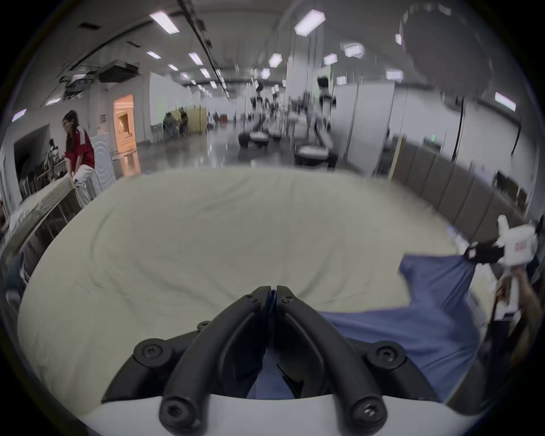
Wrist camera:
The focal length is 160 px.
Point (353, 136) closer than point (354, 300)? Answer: no
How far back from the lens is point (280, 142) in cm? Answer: 467 cm
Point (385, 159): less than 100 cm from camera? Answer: no
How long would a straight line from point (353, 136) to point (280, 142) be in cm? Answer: 242 cm
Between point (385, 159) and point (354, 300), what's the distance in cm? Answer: 298 cm
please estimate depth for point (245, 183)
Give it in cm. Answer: 66 cm
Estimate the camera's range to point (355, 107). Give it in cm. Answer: 256 cm
